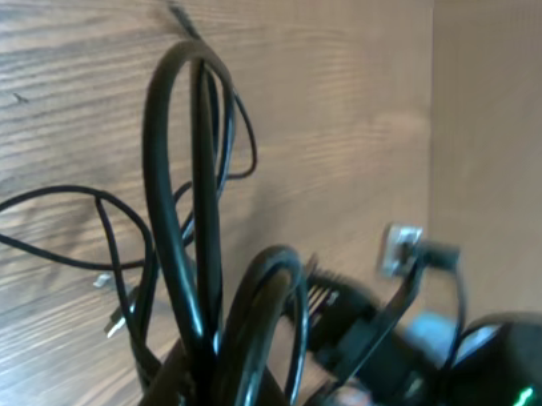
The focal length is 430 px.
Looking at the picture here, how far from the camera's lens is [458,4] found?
79.9 cm

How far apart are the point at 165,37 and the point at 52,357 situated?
0.882 ft

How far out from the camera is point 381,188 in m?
0.726

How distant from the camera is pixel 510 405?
28.2cm

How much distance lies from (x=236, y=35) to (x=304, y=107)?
13.6 cm

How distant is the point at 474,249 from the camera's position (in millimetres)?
879

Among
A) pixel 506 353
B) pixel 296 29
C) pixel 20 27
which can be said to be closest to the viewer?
pixel 20 27

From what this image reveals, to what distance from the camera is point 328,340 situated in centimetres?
32.9

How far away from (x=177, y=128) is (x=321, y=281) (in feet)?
0.586

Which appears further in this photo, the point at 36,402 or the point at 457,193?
the point at 457,193

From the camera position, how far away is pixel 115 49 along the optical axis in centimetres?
31.9

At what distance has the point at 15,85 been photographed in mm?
264

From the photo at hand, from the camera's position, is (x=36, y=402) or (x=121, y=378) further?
(x=121, y=378)

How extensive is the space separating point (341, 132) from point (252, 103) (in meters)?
0.191

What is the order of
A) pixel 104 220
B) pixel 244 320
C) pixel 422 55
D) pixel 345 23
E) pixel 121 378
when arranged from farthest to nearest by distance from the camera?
pixel 422 55
pixel 345 23
pixel 121 378
pixel 104 220
pixel 244 320

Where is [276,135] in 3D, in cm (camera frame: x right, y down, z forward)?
(0.5, -7.6, 48.9)

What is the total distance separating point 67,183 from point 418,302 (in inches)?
32.27

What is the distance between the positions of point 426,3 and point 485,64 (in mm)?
148

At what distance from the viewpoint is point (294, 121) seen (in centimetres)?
51.4

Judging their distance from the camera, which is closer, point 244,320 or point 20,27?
point 244,320

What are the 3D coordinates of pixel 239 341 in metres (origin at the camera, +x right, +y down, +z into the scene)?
(-0.006, 0.024, 0.075)

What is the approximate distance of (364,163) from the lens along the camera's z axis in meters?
0.665

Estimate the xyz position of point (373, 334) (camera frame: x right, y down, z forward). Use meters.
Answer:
(0.072, 0.093, 0.315)
